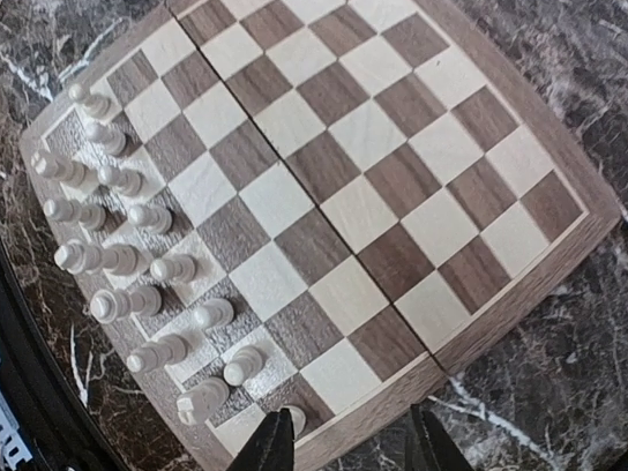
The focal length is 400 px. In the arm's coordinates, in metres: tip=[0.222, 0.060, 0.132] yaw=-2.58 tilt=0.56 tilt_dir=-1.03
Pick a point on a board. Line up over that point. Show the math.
Board: pixel (365, 178)
Where the gripper would land: (348, 353)
Offset right in the picture ≈ 0.009 m
Offset up in the picture ≈ 0.089 m
Picture right, in the arm's axes = (cos(yaw), sin(yaw)) = (cos(-2.58), sin(-2.58)) = (-0.846, -0.533)
Picture up, in the arm's axes = (-sin(yaw), cos(yaw)) = (0.533, -0.846)
Move = offset right · picture right + offset up · picture up = 0.009 · (-0.846, -0.533) + 0.089 · (0.533, -0.846) = (0.040, -0.080) m
Target = tip + move = (0.222, 0.060) + (0.040, -0.080) = (0.262, -0.020) m
Length of the move = √(0.040² + (-0.080)²) = 0.089 m
Lined up to begin with (within 0.02 m)? 0.089 ≥ 0.02, so no
